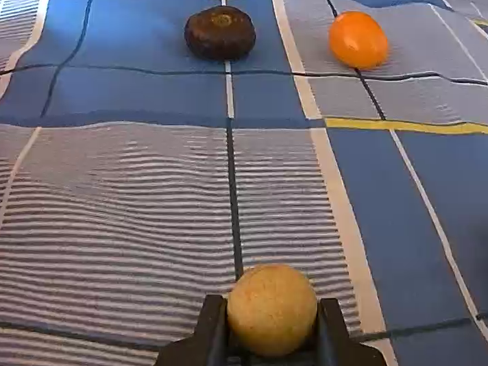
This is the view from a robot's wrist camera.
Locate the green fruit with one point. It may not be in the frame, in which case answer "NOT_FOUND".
NOT_FOUND
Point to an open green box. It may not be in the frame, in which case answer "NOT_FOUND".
NOT_FOUND
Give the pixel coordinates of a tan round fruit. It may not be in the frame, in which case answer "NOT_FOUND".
272,309
